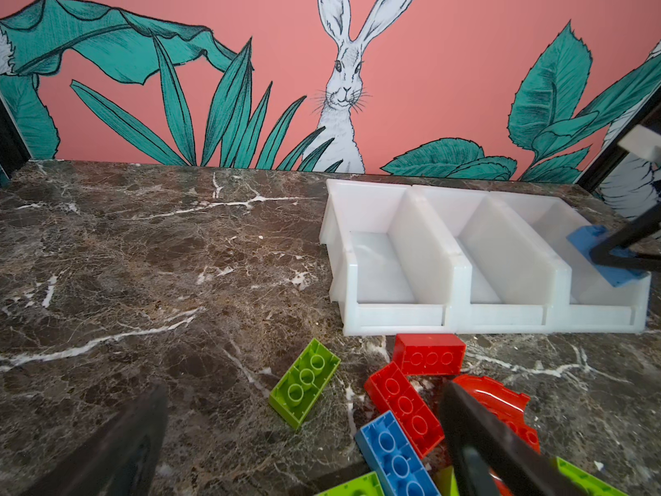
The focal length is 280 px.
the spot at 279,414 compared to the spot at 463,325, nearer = spot at 279,414
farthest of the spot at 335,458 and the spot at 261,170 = spot at 261,170
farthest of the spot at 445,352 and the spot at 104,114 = spot at 104,114
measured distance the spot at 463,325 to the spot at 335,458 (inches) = 6.9
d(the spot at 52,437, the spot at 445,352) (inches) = 13.1
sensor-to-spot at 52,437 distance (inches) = 7.5
